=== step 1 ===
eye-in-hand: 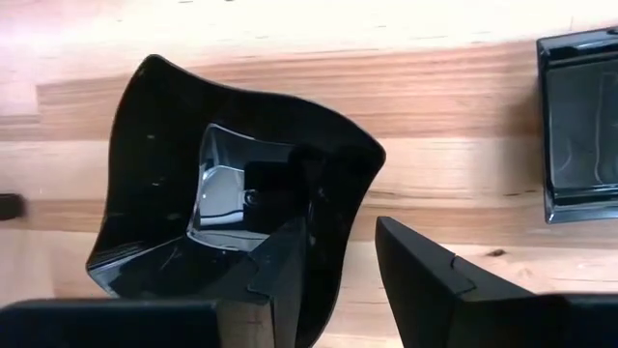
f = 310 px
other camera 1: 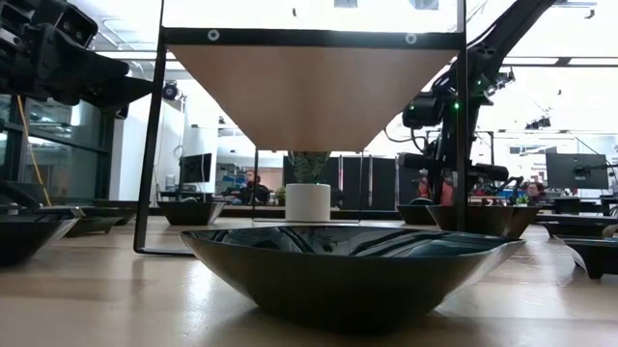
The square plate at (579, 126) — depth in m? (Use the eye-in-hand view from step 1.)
0.109 meters
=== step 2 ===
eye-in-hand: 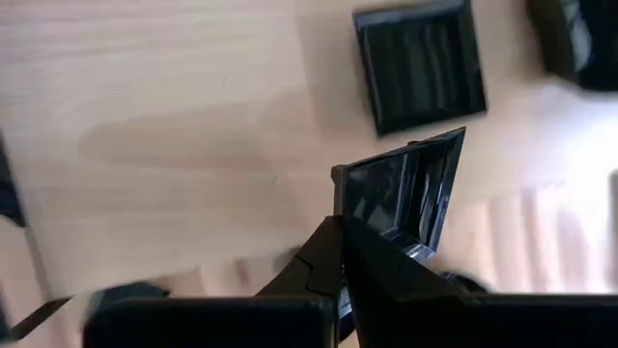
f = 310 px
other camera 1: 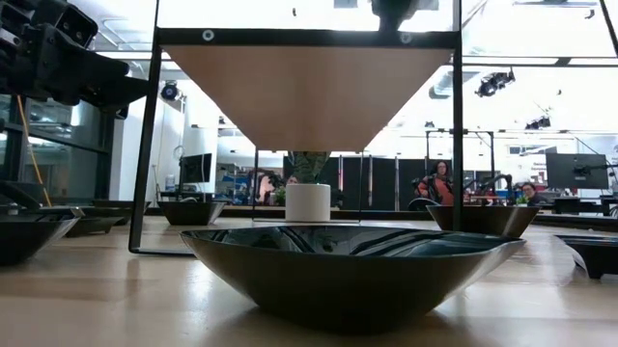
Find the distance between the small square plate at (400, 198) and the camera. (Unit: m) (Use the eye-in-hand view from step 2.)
0.117 meters
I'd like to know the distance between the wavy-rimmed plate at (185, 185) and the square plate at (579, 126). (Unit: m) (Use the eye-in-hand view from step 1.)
0.154 meters
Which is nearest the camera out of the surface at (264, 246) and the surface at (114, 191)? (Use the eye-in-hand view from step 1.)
The surface at (264, 246)
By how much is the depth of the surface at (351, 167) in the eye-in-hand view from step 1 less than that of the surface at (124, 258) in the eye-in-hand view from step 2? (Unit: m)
0.032 meters
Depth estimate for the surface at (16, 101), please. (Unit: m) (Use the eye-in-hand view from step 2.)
0.148 meters
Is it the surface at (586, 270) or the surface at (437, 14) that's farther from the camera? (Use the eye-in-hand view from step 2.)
The surface at (586, 270)
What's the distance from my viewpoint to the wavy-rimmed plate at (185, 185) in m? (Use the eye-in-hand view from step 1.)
0.136 meters
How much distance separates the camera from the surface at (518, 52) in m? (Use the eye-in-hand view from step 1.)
0.115 meters
